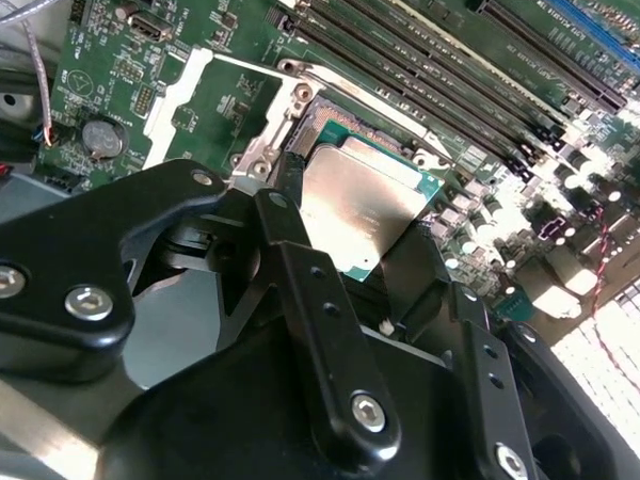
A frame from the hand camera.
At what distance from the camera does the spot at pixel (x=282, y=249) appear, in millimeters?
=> 89 millimeters.
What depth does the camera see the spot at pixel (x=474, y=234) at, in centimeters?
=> 25.2 centimeters.
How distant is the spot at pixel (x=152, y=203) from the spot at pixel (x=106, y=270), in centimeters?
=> 2.4 centimeters.
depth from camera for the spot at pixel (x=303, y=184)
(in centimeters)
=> 14.2 centimeters.
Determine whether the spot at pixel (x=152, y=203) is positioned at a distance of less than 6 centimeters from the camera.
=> No.
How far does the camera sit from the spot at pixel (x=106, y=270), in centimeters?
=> 6.7 centimeters.
